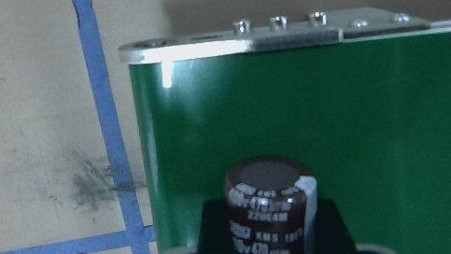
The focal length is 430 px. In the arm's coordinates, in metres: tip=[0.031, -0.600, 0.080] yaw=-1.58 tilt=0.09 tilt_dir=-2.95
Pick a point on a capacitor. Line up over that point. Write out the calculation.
Capacitor: pixel (270, 190)
Where the gripper would land: (267, 226)
Error right in the picture ~ -0.001 m
Error up in the picture ~ 0.024 m
Picture right, in the arm's axes = (cos(yaw), sin(yaw)) = (cos(-1.58), sin(-1.58)) = (-0.009, -1.000)
Picture up, in the arm's axes = (-sin(yaw), cos(yaw)) = (1.000, -0.009)
Move = error right * picture right + error up * picture up = -0.001 * (-0.009, -1.000) + 0.024 * (1.000, -0.009) = (0.024, 0.001) m
New position = tip + move = (0.031, -0.600) + (0.024, 0.001) = (0.055, -0.599) m
Length of the move = sqrt(0.024**2 + 0.001**2) = 0.024 m
Lined up before moving (within 0.02 m)? 0.024 >= 0.02, so no
